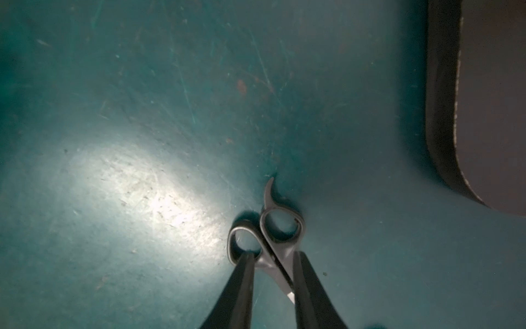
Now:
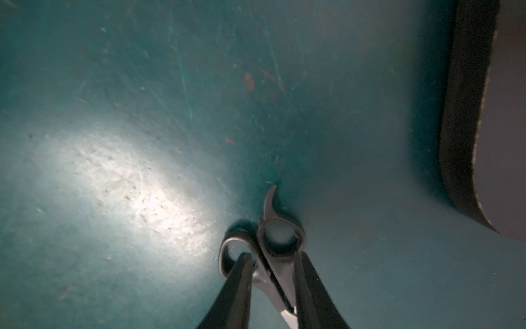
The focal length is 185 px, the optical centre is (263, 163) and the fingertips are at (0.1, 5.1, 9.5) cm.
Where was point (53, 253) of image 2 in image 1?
[88, 249]
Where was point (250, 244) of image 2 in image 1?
[254, 232]
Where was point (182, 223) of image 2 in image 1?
[194, 217]
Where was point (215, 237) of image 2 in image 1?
[223, 228]
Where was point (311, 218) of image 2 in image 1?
[308, 205]
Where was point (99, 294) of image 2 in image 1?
[128, 284]
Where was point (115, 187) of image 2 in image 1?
[135, 189]
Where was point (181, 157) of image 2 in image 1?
[189, 159]
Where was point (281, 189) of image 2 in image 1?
[279, 181]
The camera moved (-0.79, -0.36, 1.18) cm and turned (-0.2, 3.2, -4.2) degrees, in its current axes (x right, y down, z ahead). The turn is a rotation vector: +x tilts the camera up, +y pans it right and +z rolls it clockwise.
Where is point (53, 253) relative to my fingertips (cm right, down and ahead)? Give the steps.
Same point in image 1: (88, 249)
Lens distortion: small
Corrected for the turn = (88, 249) rotated by (0.2, -3.2, 4.2) degrees = (61, 239)
Shift in y = 239 - 253 = -14 px
Pixels from centre = 239 - 163 = 76 px
Depth = (focal length · move down - pixels from centre · move ahead) / shift = (185 · (-0.36) - 76 · 1.18) / (-14) = (-66.6 - 89.68) / (-14) = -156.28 / (-14) = 11.2 cm
Right of the camera ≈ -12.8 cm
Down from the camera ≈ 5.1 cm
Offset = (right, down, depth) - fingertips = (-12.8, 5.1, 11.2) - (0.1, 5.1, 9.5) = (-12.9, 0.0, 1.7) cm
If I closed now, would that point be between the fingertips? no
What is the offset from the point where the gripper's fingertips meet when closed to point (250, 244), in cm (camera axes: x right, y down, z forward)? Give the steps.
Same point in image 1: (254, 232)
Lens distortion: small
Corrected for the turn = (254, 232) rotated by (0.2, -3.2, 4.2) degrees = (239, 230)
Shift in y = 230 - 244 = -14 px
Pixels from centre = 230 - 163 = 67 px
Depth = (focal length · move down - pixels from centre · move ahead) / shift = (185 · (-0.36) - 67 · 1.18) / (-14) = (-66.6 - 79.06) / (-14) = -145.66 / (-14) = 10.4 cm
Right of the camera ≈ -0.7 cm
Down from the camera ≈ 4.3 cm
Offset = (right, down, depth) - fingertips = (-0.7, 4.3, 10.4) - (0.1, 5.1, 9.5) = (-0.8, -0.8, 0.9) cm
If I closed now, would that point be between the fingertips? maybe
